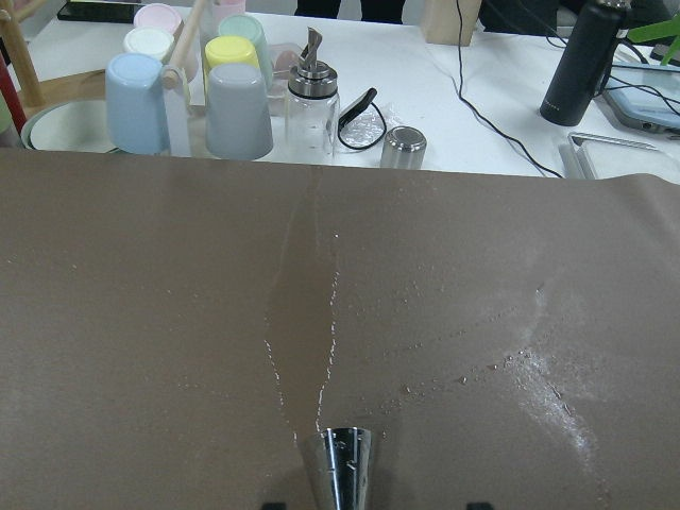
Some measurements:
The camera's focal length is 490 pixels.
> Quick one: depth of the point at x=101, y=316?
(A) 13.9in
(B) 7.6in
(A)
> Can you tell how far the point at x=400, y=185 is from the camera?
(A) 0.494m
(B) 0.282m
(A)
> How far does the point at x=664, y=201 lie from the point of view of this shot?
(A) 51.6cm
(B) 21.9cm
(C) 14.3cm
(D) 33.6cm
(A)
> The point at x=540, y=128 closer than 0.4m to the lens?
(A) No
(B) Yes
(A)
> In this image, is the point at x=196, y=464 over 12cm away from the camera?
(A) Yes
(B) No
(A)
